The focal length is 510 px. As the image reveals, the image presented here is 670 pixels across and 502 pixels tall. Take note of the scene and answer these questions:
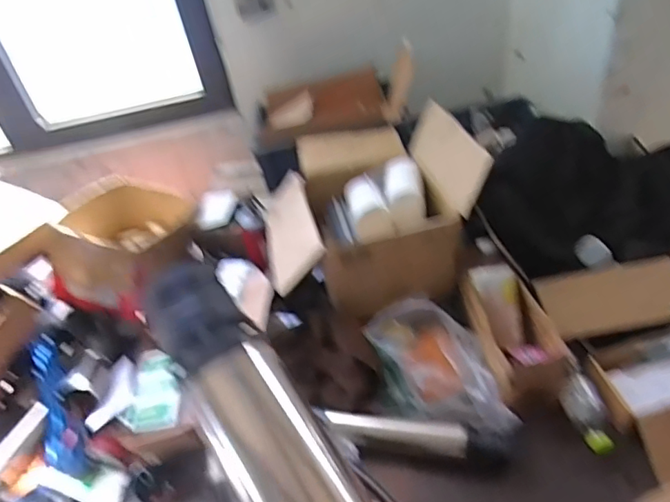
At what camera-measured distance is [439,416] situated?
0.90 m

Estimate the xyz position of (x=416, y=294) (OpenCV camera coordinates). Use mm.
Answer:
(159, 84, 992)

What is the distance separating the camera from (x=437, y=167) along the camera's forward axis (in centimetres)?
105.6

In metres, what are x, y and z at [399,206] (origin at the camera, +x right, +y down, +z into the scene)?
(0.134, -0.091, 1.049)

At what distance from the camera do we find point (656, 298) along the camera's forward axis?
934mm

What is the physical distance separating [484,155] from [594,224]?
1.039ft

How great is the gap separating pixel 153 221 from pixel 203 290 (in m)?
1.20

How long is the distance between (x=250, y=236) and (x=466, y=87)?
107.6 cm

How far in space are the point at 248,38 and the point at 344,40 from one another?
0.915 ft

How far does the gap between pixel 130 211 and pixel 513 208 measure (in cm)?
99.3

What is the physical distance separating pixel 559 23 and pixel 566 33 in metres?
0.04

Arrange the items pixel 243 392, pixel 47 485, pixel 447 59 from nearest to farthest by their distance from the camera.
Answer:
1. pixel 243 392
2. pixel 47 485
3. pixel 447 59

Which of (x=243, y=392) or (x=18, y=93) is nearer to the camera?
(x=243, y=392)

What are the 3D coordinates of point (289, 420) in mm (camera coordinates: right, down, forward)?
(-26, 99, 301)

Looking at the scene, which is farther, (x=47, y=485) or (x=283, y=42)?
(x=283, y=42)

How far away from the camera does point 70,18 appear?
1.52 metres

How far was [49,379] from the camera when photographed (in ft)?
3.82

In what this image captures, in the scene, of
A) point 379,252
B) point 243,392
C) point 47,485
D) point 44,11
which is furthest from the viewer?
point 44,11

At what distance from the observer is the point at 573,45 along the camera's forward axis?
1.40 metres

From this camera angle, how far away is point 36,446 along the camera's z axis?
1.11m

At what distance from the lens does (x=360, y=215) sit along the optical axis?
1.10 metres

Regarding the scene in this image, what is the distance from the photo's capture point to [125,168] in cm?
168.7

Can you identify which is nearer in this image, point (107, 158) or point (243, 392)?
point (243, 392)
